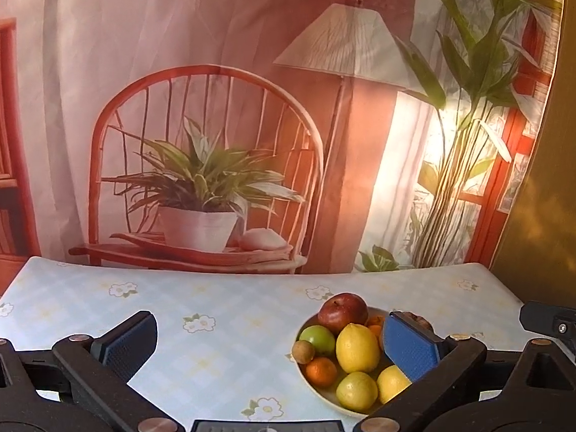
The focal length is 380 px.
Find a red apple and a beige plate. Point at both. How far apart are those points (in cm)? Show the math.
Red apple: at (341, 309), depth ≈ 46.7 cm
Beige plate: at (327, 394), depth ≈ 40.2 cm
Difference in the image plane ≈ 9.1 cm
Depth difference = 46.7 − 40.2 = 6.5 cm
Distance = √(difference in the image plane² + depth difference²) = √(9.1² + 6.5²) = 11.2 cm
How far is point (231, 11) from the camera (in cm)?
49.8
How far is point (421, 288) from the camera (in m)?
0.628
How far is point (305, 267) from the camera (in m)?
0.757
